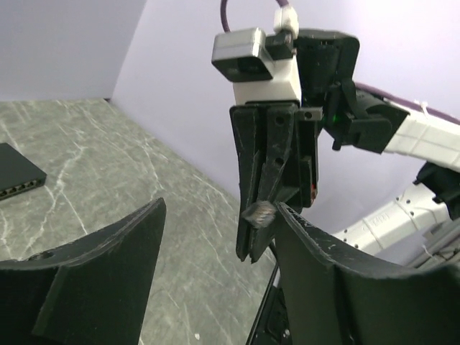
If the switch port located at (19, 188) were mistakenly moved to exactly where the plug located at (259, 213) is, would it shift to the left or right?

Right.

If the switch port located at (19, 188) and the plug located at (259, 213) were packed in a box in reverse order from how the photo shows them, which side would the switch port located at (19, 188) be on, right or left?

Right.

Suppose a depth sensor's output is colored so far things are bright and near things are dark. Which of the switch port located at (19, 188) or the plug located at (259, 213) shows up darker?

The plug.

